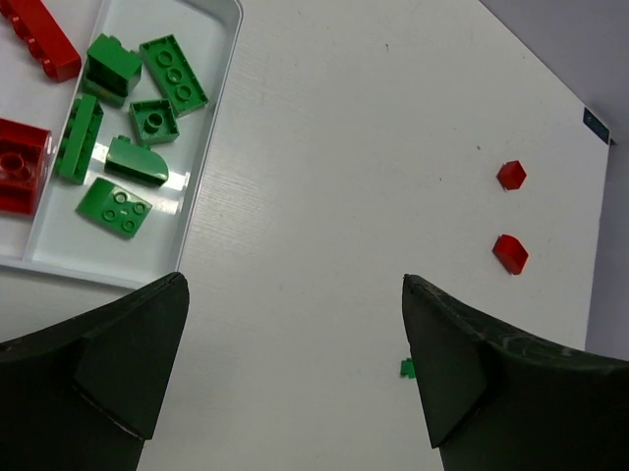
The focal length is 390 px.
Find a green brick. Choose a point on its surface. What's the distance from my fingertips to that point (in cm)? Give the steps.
Where the fingertips would meet: at (293, 282), depth ~ 14.9 cm
Green brick: at (169, 68), depth ~ 33.7 cm
Forward = object depth - fingertip depth = 33.7 - 14.9 = 18.8 cm
Right of the fingertips ~ -11.6 cm
Down from the fingertips ~ -16.8 cm
Straight-line distance = sqrt(forward**2 + right**2 + down**2) = sqrt(18.8**2 + (-11.6)**2 + (-16.8)**2) = 27.8 cm
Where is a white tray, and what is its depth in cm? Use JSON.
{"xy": [64, 245], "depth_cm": 30.4}
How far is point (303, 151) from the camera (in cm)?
42.0
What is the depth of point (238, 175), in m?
0.382
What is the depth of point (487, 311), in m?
0.573
